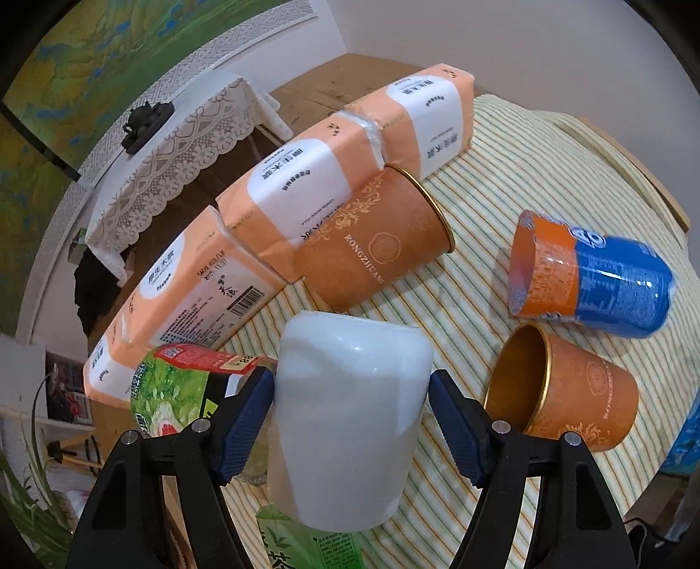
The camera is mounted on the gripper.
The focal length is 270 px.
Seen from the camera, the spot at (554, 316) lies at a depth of 5 inches.
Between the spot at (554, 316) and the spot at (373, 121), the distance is 6 inches.
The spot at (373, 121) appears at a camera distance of 6 inches.
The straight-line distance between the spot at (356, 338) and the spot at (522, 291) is 4 inches.
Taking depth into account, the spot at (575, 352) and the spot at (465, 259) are 4 inches apart.
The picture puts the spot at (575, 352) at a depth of 4 inches.
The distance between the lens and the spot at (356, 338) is 4 inches.
